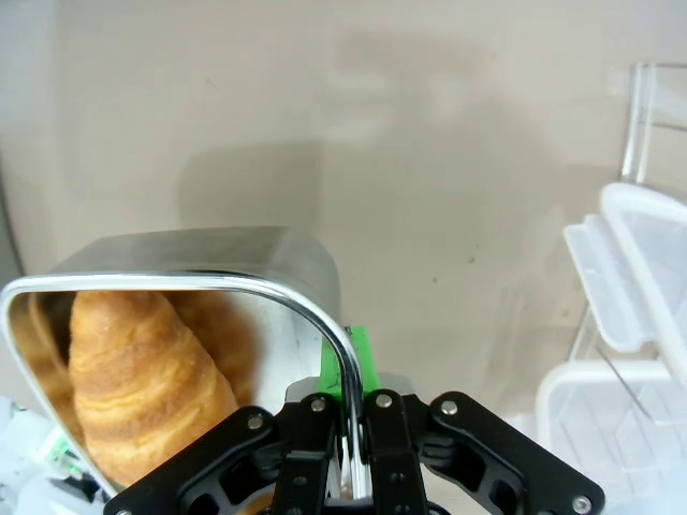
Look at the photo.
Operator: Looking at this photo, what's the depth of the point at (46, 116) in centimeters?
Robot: 21.4
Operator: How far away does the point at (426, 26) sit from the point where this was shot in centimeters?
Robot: 17.8
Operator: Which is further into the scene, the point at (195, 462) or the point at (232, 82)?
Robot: point at (232, 82)
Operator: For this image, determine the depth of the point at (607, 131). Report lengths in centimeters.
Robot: 18.6
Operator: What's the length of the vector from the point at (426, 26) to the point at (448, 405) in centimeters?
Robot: 18.4
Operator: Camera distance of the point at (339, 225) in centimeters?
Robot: 22.9
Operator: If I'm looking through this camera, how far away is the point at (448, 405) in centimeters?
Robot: 10.0
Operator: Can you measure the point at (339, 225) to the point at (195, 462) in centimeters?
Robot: 16.7
